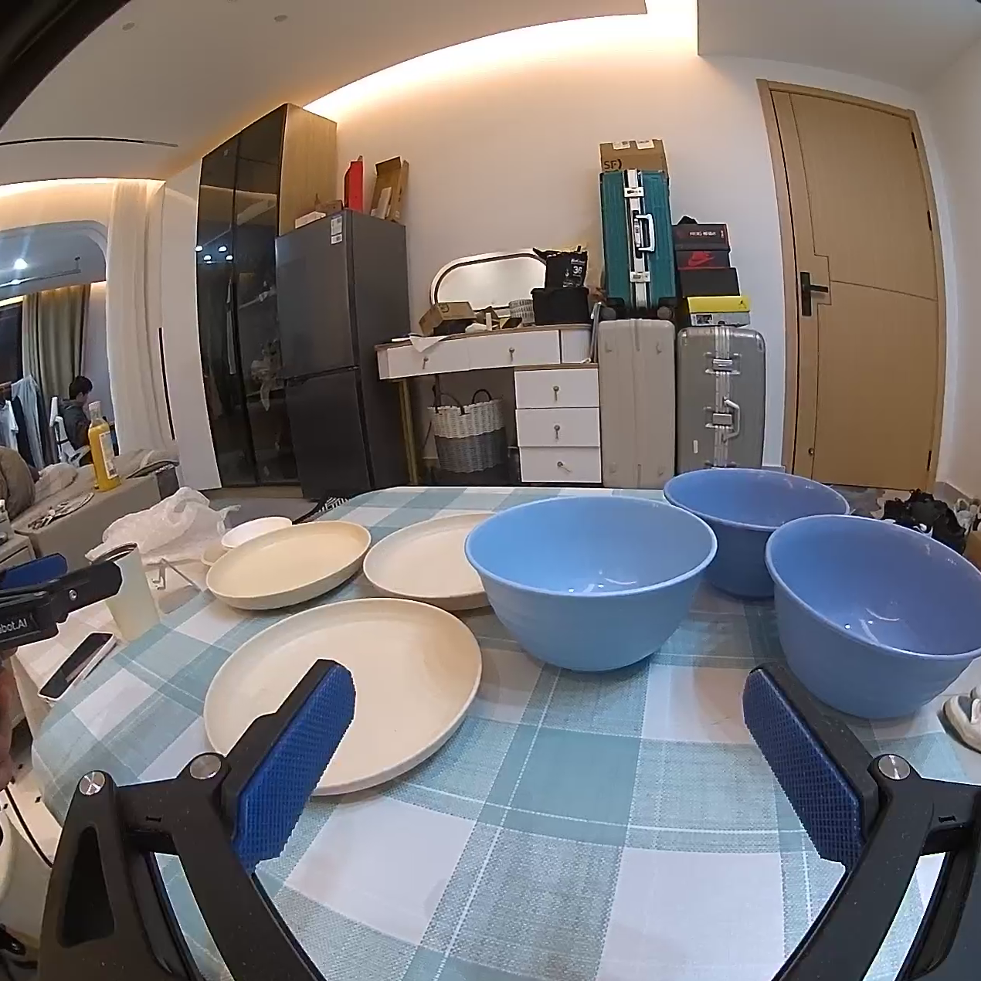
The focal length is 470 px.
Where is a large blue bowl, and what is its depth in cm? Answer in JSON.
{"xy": [636, 566], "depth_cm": 41.1}
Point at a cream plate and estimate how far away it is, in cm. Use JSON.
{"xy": [412, 660], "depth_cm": 34.7}
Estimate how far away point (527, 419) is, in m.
2.165
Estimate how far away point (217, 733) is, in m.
0.248
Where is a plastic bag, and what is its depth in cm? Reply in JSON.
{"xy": [177, 527], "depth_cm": 79.8}
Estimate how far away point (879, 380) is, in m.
2.118
